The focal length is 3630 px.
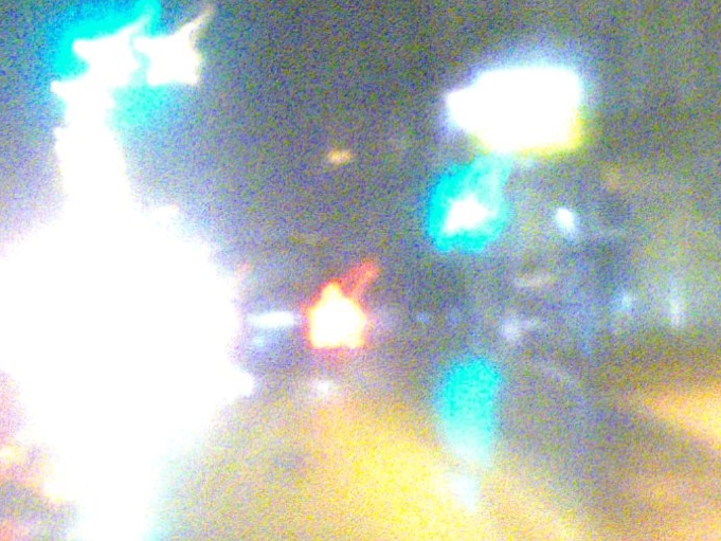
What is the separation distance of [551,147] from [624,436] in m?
4.73

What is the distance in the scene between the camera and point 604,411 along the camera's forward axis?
170ft

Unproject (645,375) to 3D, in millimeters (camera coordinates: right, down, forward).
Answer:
(4523, 1649, 57580)

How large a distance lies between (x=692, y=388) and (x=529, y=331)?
8.97ft

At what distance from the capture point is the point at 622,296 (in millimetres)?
57804

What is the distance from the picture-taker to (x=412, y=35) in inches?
2529

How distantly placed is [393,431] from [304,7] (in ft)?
31.6

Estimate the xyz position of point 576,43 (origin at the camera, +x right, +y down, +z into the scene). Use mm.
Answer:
(3425, -3572, 57715)

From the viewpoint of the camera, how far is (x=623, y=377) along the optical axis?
189 ft

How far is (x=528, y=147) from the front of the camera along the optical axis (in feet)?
190

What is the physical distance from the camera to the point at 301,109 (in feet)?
190

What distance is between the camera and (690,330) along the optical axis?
57.7m

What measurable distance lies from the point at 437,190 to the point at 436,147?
2.19ft

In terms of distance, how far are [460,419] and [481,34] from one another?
9100 millimetres

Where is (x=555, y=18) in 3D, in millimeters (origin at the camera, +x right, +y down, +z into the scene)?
(3088, -3971, 57686)

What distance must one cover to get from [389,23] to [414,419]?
364 inches

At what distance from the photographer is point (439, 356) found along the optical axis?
57930 mm

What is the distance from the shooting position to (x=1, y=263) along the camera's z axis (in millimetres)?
50609
